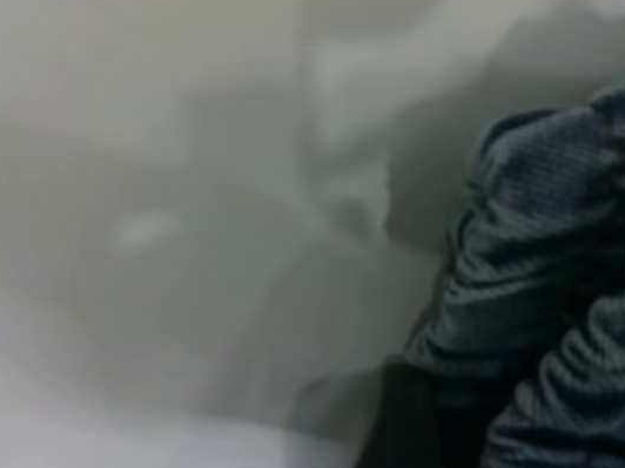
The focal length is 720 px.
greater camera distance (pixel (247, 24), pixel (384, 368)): pixel (384, 368)
